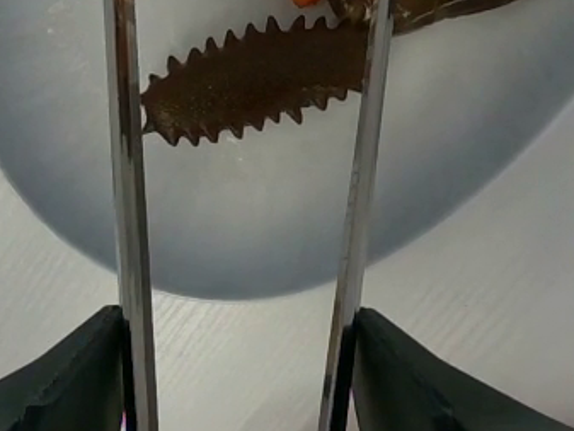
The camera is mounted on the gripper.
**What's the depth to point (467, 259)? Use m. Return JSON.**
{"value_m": 0.247}

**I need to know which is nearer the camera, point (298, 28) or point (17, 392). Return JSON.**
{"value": "point (17, 392)"}

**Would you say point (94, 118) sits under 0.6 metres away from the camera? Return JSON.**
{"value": true}

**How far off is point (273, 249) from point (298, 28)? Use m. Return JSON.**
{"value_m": 0.073}

